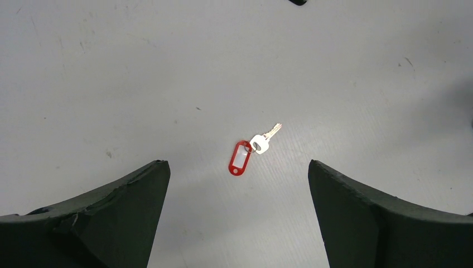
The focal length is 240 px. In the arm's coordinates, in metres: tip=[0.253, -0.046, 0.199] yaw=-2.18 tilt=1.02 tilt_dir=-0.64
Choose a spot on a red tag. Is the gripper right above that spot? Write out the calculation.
Red tag: at (240, 157)
Going straight down, the gripper lands at: (231, 168)
Error right in the image ≈ 0.011 m
Error up in the image ≈ 0.015 m
Image right, in the arm's axes = (cos(yaw), sin(yaw)) = (cos(-2.18), sin(-2.18)) = (-0.572, -0.820)
Image up, in the arm's axes = (-sin(yaw), cos(yaw)) = (0.820, -0.572)
Move = error right · image right + error up · image up = 0.011 · (-0.572, -0.820) + 0.015 · (0.820, -0.572) = (0.006, -0.018) m
Target = tip + move = (0.253, -0.046) + (0.006, -0.018) = (0.259, -0.064) m
Length of the move = √(0.006² + (-0.018)²) = 0.019 m
Lined up (within 0.02 m)? 0.019 < 0.02, so yes
